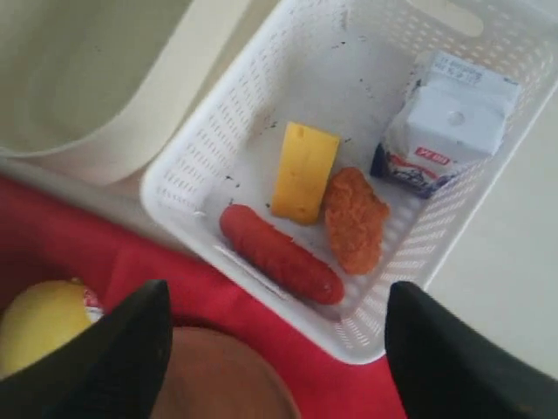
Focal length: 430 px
**How should I move — left/right, up/down — so the gripper aims at the lemon at x=38, y=327 (inches)?**
Move the gripper 5 inches left and 3 inches down.

**What lateral offset separates the white basket at x=188, y=174 from the gripper's fingertips (inches)?**
Something like 2 inches left.

**gripper has to go left to reach the red cloth at x=96, y=253? Answer yes or no.**
yes

**Project the fingertip-to-red cloth at x=96, y=253 vector onto the approach axis: how long is it (inches)?**
I'd say 6 inches.

**Would a 4 inches advance of the TCP along its approach vector fall short of the white basket at x=188, y=174? Answer yes or no.**
yes

